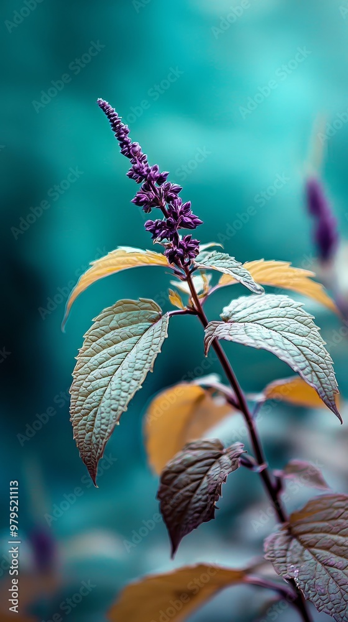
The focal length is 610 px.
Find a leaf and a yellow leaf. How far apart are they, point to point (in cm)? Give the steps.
Leaf: at (112, 372), depth ≈ 25.0 cm
Yellow leaf: at (286, 279), depth ≈ 29.9 cm
Gap in the image plane ≈ 8.9 cm
Depth gap = 29.9 - 25.0 = 4.9 cm
Total distance = √(gap in the image plane² + depth gap²) = √(8.9² + 4.9²) = 10.2 cm
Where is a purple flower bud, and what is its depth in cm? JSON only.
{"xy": [157, 196], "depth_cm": 26.3}
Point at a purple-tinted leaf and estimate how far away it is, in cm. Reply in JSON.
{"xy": [194, 485], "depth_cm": 28.2}
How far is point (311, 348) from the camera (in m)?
0.239
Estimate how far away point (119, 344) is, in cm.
26.2
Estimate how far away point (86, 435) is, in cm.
23.8
